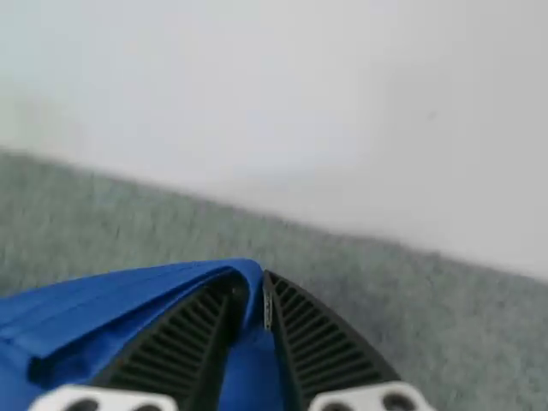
What's the camera's distance to the spot at pixel (412,348)? I need it in cm. No need to be exact. 27
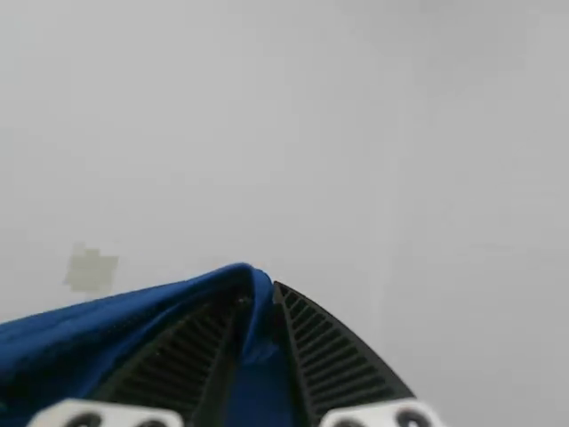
What's the camera's distance to the spot at pixel (476,309)? I need it in cm. No need to be exact. 45
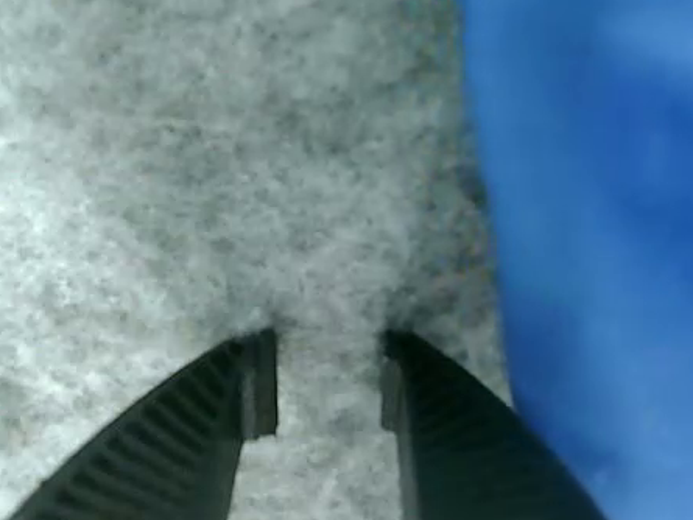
What's the camera's distance to the spot at pixel (377,144)? I need it in cm. No need to be exact. 12
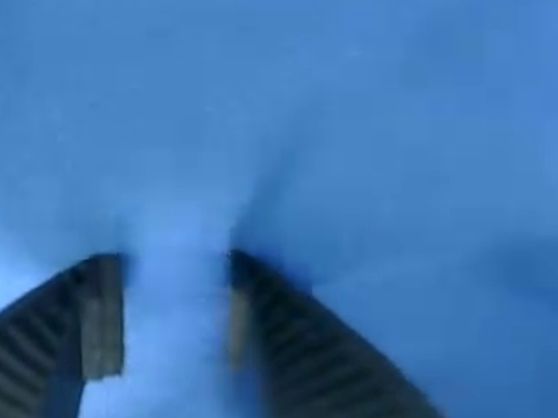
What's the camera's distance to the spot at pixel (360,136)? I need it in cm. No need to be exact. 13
